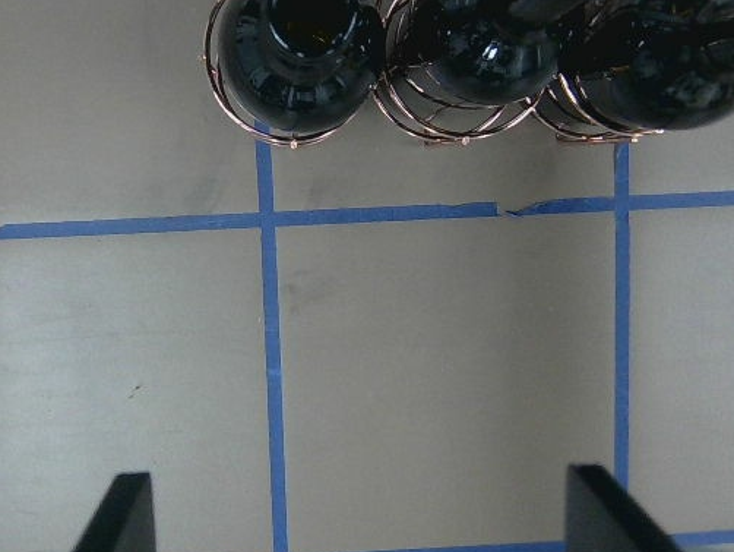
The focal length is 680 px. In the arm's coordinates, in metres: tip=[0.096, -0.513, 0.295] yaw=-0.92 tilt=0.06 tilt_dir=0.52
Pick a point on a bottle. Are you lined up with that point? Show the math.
Bottle: at (492, 16)
Going straight down, the gripper lands at: (320, 307)
Offset right in the picture: about 0.063 m
Offset up in the picture: about 0.138 m
Picture right, in the arm's axes = (cos(yaw), sin(yaw)) = (cos(-0.92), sin(-0.92)) = (0.606, -0.796)
Picture up, in the arm's axes = (-sin(yaw), cos(yaw)) = (0.796, 0.606)
Move = offset right * picture right + offset up * picture up = 0.063 * (0.606, -0.796) + 0.138 * (0.796, 0.606) = (0.148, 0.033) m
Goal = tip + move = (0.096, -0.513) + (0.148, 0.033) = (0.244, -0.480) m
Distance to move = sqrt(0.148^2 + 0.033^2) = 0.152 m
Lined up (within 0.02 m)? 0.152 >= 0.02, so no
